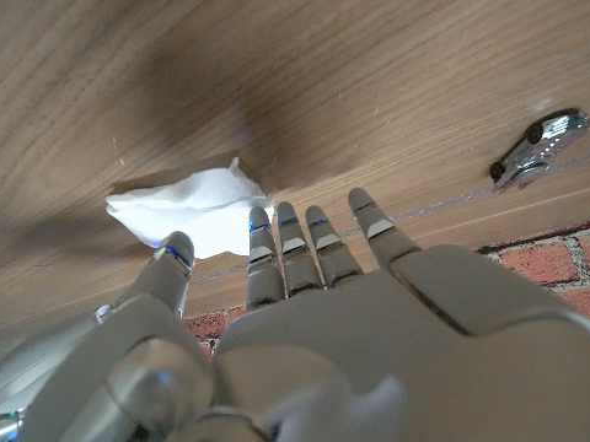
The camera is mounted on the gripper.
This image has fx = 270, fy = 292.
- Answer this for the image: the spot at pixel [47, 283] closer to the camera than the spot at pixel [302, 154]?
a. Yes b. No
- b
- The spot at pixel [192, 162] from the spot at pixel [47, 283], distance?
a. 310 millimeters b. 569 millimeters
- a
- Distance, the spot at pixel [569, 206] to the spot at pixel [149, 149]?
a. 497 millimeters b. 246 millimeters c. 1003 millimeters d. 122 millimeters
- a
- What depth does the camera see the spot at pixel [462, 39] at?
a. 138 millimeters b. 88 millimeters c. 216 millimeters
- a
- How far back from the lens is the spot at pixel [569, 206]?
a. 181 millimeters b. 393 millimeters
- b
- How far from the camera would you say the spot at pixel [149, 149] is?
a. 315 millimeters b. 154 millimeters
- b
